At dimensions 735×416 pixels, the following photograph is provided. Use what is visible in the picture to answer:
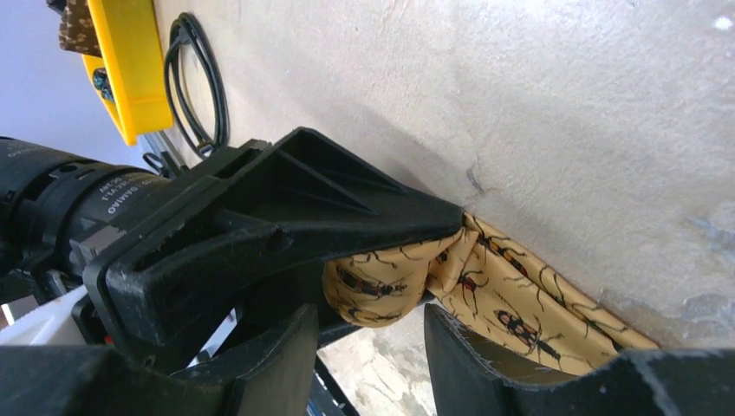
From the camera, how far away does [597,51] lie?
0.353ft

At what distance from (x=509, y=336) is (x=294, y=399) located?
0.094 metres

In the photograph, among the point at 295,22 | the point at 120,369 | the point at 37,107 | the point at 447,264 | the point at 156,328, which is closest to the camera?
the point at 120,369

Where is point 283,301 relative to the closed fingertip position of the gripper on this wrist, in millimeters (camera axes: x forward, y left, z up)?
(20, 38, -3)

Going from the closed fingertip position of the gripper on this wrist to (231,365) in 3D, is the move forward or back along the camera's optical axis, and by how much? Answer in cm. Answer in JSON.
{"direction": "back", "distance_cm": 6.9}

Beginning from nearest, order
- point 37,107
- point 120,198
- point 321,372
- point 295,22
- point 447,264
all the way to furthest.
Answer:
point 120,198 → point 447,264 → point 295,22 → point 321,372 → point 37,107

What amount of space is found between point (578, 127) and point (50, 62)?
30.98 inches

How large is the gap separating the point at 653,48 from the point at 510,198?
0.209ft

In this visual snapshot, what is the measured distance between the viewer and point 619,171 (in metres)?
0.112

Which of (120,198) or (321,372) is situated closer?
(120,198)

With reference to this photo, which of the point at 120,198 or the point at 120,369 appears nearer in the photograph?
the point at 120,369

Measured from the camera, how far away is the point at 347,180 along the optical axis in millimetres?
164

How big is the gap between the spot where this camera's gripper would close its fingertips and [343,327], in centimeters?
2.3

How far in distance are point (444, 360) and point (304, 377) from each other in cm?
4.2

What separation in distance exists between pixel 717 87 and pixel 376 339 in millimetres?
221

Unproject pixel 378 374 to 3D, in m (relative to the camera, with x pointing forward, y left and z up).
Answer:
(0.272, -0.003, -0.117)

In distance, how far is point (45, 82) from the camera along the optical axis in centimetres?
61.0

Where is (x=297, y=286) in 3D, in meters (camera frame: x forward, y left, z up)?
(0.171, 0.035, -0.033)

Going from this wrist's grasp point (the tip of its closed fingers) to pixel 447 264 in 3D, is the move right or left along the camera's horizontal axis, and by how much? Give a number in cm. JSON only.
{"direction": "right", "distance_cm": 3.5}

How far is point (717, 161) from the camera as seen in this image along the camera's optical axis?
3.72 inches

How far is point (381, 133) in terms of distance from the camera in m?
0.191

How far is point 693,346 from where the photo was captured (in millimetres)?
111

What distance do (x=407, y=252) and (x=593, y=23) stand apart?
3.73 inches

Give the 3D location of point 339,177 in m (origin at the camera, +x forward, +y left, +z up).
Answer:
(0.165, 0.015, 0.016)

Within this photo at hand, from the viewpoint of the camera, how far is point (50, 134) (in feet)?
2.160

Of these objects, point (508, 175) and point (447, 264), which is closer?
point (508, 175)

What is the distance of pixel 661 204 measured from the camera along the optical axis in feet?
0.349
